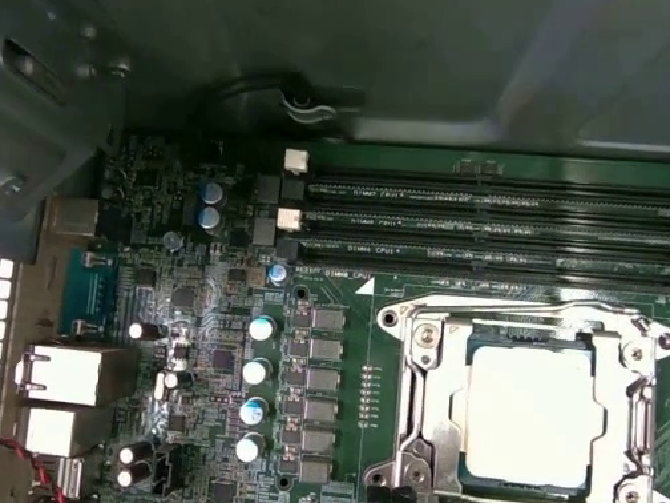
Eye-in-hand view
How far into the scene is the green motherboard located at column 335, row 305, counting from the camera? 188 mm
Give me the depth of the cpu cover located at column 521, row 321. 181 mm
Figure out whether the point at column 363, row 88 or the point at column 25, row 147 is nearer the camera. The point at column 25, row 147
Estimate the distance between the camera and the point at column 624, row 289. 182 mm
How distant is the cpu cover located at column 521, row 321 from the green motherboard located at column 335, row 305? 64 mm
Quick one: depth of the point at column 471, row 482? 172 mm
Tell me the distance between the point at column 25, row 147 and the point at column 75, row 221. 50 mm
